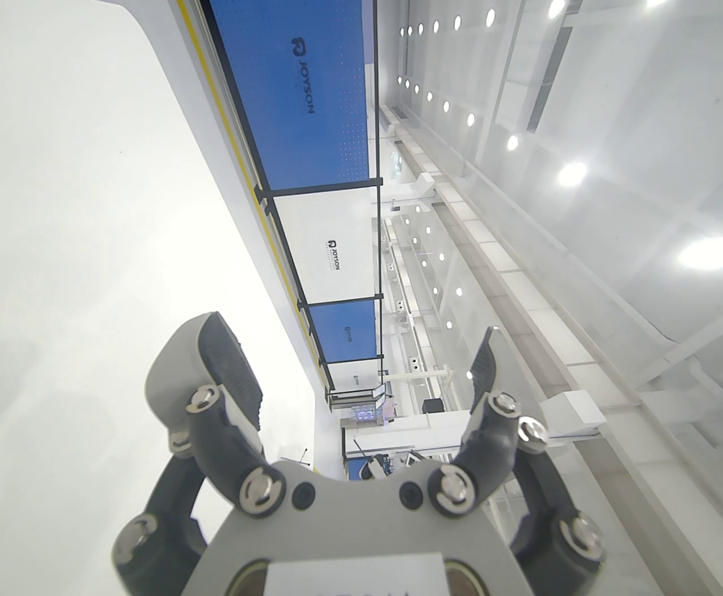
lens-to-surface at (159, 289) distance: 0.3 m
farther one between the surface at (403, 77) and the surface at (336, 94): The surface at (403, 77)
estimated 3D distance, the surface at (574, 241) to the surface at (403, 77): 6.7 m
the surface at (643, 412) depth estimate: 3.0 m
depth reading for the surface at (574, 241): 3.5 m
